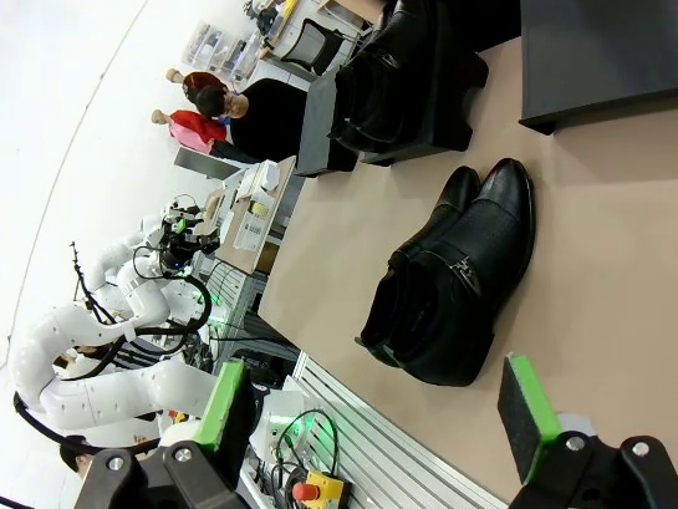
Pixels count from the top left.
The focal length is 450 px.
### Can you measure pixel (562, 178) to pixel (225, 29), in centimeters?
Best guess: 589 cm.

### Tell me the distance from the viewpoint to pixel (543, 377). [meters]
Roughly 0.39 m.

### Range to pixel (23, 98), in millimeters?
Maybe 3979 mm.

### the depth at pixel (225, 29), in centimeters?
About 529 cm.

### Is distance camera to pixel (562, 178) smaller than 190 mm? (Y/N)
N.

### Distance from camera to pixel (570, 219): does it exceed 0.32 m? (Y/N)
Y.

